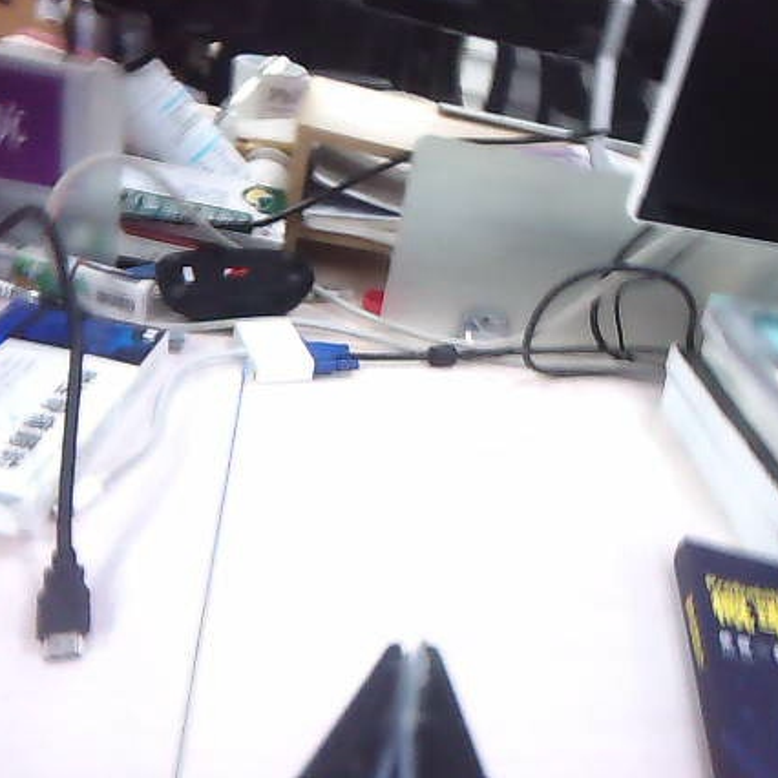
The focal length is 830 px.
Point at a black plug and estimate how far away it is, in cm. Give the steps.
Location: (64, 599)
Endpoints: (63, 552), (63, 658)
Size in the image = 658 − 552 = 106 px
Actual size ≈ 4.4 cm
Depth = focal length × actual size / size in the image = 830 × 4.4 / 106 = 34.5 cm
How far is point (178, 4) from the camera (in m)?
0.598
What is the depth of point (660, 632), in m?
0.436
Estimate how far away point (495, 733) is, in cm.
35.5
